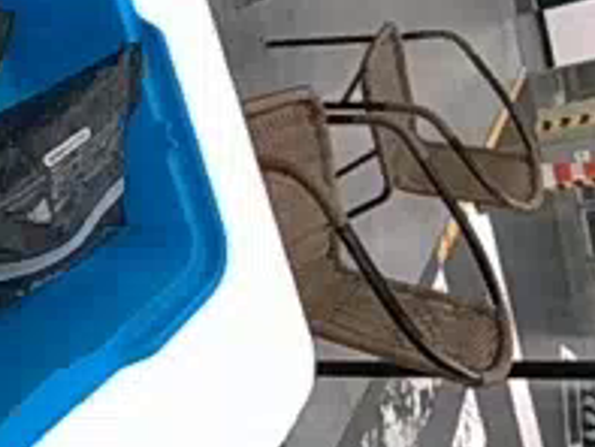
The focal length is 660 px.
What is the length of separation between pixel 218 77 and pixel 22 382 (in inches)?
11.89

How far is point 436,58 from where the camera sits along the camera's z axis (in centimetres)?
443.7

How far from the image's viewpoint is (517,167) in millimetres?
1981

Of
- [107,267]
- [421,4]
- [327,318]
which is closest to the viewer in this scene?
[107,267]

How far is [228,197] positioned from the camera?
17.92 inches

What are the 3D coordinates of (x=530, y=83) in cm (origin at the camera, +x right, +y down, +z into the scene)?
(243.6, -151.5, 744.4)

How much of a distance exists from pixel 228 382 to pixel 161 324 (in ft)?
0.632

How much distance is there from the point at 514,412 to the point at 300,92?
11.978ft

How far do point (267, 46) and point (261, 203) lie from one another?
1794mm

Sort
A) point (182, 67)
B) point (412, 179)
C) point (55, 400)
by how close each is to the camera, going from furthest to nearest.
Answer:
point (412, 179) > point (182, 67) > point (55, 400)

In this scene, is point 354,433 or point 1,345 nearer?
point 1,345

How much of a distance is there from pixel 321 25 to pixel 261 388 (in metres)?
2.370

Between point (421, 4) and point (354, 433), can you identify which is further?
point (421, 4)

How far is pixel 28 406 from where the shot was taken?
0.649 ft

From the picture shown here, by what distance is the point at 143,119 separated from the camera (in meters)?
0.276

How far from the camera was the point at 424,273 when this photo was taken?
346.8cm

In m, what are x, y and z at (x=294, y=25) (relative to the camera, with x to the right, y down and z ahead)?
(-0.018, -0.733, 2.428)

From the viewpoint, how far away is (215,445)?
0.409 metres

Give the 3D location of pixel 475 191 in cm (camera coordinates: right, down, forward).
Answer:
(45.0, -8.5, 179.6)

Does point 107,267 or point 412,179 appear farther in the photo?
point 412,179

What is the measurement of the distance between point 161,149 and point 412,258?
309.9 centimetres

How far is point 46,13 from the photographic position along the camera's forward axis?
0.270m

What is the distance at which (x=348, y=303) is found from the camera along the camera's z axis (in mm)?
1257
